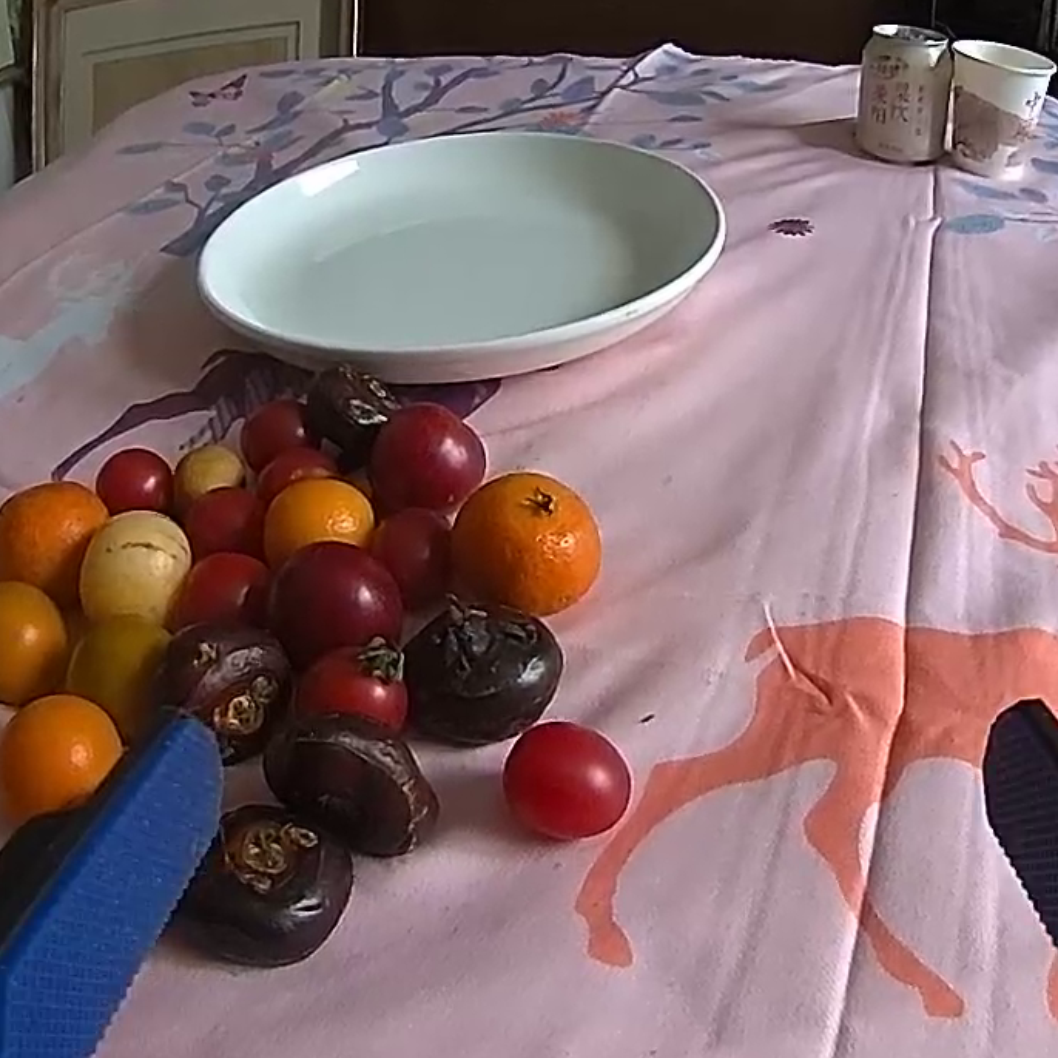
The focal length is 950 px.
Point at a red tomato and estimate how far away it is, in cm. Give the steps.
Location: (563, 778)
Opposite edges: (503, 780), (631, 780)
Size in pixels = 631 - 503 = 128 px
Physical size ~ 3.1 cm
Depth = focal length * physical size / size in pixels = 950 * 3.1 / 128 = 23.0 cm
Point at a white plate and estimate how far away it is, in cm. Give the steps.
Location: (460, 255)
Opposite edges: (199, 282), (723, 232)
Size in pixels = sqrt((723 - 199)**2 + (282 - 232)**2) = 526 px
Physical size ~ 25.1 cm
Depth = focal length * physical size / size in pixels = 950 * 25.1 / 526 = 45.3 cm
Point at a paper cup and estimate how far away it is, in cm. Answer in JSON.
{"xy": [1000, 88], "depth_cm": 56.0}
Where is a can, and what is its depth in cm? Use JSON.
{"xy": [906, 67], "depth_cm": 58.3}
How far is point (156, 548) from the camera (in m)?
0.267
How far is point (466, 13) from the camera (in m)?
1.356
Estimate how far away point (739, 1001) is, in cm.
18.2
